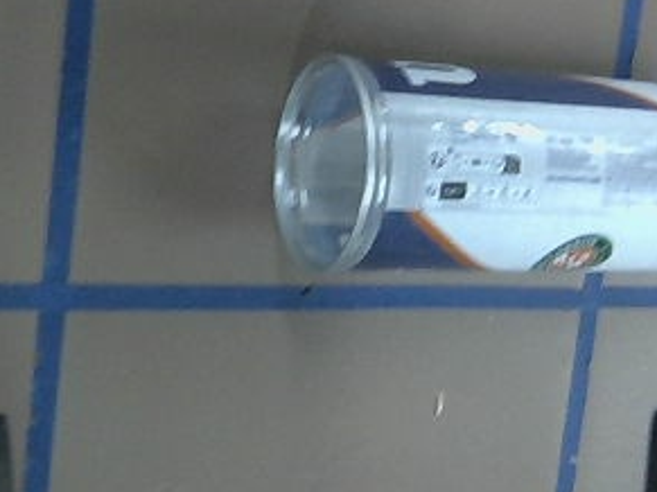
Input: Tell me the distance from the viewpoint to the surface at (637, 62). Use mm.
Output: The depth is 466 mm.
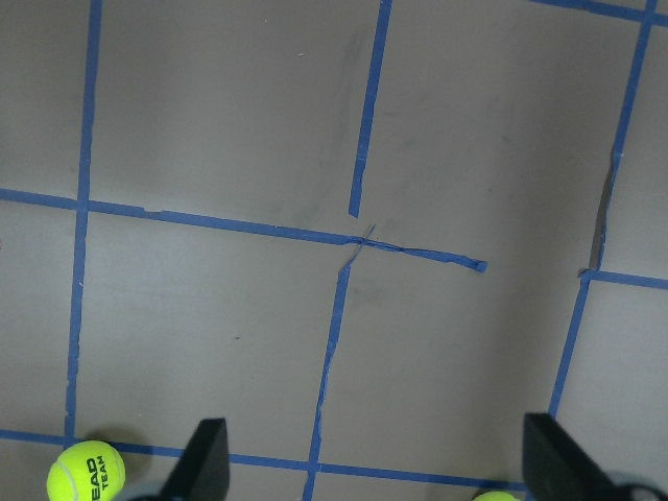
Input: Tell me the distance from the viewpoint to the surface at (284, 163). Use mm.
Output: The depth is 436 mm.
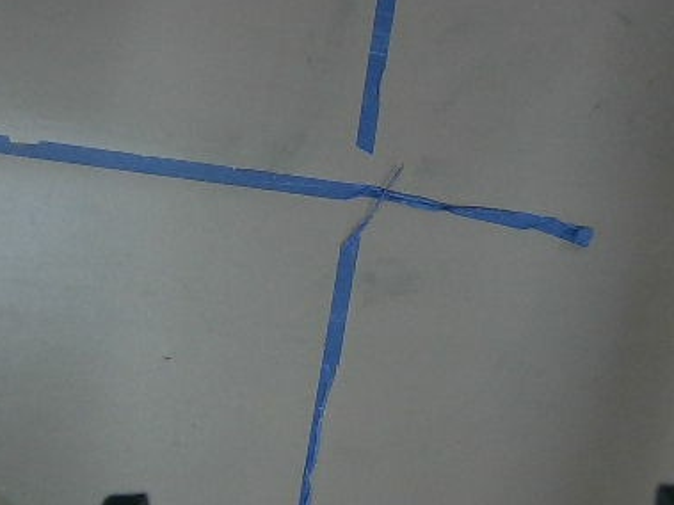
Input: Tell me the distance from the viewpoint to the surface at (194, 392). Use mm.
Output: The depth is 473 mm.
